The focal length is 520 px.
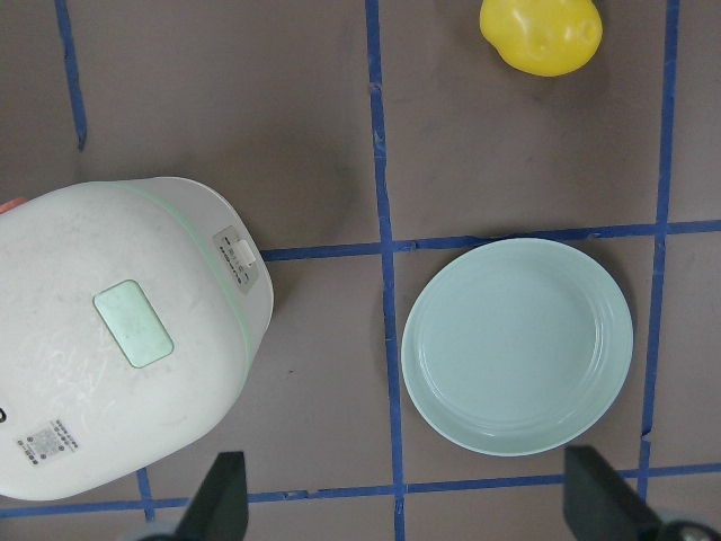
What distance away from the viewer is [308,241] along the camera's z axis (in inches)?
17.91

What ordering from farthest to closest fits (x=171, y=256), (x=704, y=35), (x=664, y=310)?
(x=664, y=310) → (x=704, y=35) → (x=171, y=256)

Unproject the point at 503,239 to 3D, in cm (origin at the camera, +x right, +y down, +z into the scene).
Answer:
(11.9, -2.4, 45.7)

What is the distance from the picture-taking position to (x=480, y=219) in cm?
45.3

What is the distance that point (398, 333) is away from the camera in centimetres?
47.6

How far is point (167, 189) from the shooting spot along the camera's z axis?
0.335 m

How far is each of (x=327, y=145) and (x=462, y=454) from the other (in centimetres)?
31.8

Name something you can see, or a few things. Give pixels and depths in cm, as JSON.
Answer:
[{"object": "yellow pepper", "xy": [541, 35], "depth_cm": 37.7}]

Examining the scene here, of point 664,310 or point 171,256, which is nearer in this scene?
point 171,256

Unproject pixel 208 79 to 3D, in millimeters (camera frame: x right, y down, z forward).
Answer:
(-129, -153, 424)

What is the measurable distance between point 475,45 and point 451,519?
44.3 centimetres

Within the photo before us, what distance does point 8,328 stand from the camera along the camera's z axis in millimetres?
274

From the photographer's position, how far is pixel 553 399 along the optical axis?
0.486 meters

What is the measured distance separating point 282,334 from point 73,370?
0.691 ft

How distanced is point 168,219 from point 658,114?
0.396 meters

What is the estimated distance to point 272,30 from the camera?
416mm

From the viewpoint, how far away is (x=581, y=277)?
45.5cm

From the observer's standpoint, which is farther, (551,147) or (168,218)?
(551,147)
